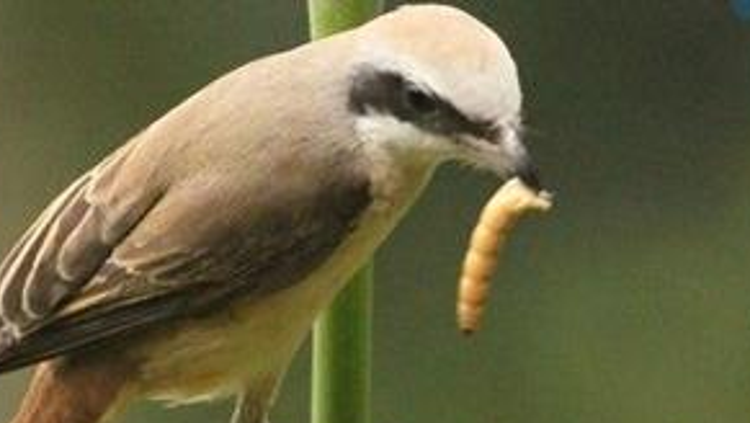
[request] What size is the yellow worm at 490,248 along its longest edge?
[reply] 3 centimetres
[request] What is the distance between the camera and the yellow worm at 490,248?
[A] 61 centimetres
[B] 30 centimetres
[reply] A
